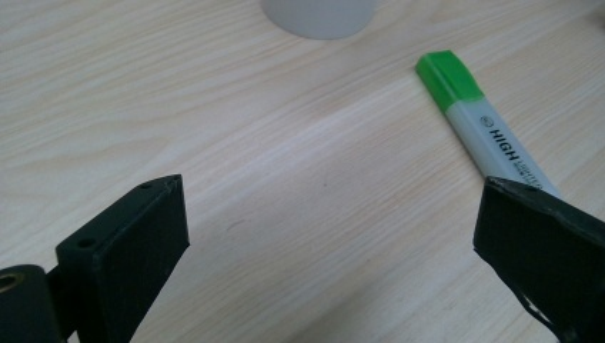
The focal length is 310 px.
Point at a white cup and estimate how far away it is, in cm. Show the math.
Position in the image: (318, 19)
Edge pixels: (271, 20), (368, 20)
Size in pixels = 368 - 271 = 97 px
Physical size ≈ 6.7 cm
Depth = focal length × physical size / size in pixels = 310 × 6.7 / 97 = 21.4 cm
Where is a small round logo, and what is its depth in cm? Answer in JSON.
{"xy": [485, 120], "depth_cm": 17.0}
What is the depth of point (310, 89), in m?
0.188
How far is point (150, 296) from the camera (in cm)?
7.3
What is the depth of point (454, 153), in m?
0.174
